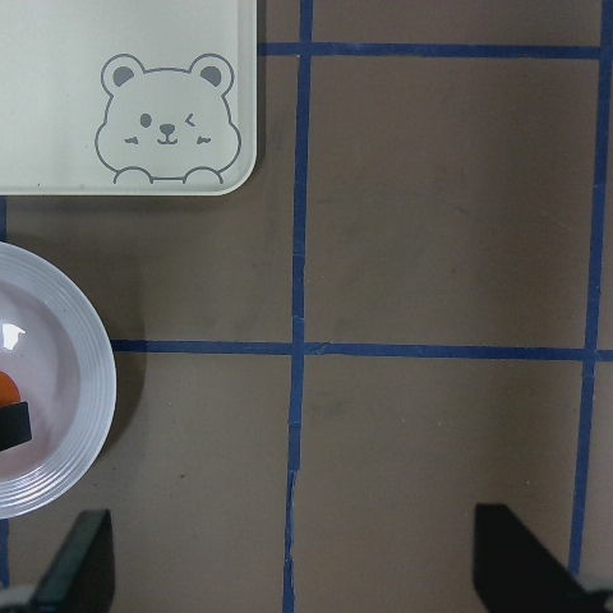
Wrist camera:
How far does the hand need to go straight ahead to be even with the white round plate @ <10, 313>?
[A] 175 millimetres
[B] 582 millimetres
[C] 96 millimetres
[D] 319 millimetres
D

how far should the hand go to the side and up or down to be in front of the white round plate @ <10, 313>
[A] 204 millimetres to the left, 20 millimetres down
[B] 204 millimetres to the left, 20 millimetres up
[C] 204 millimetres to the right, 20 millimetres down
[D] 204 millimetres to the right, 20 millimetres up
B

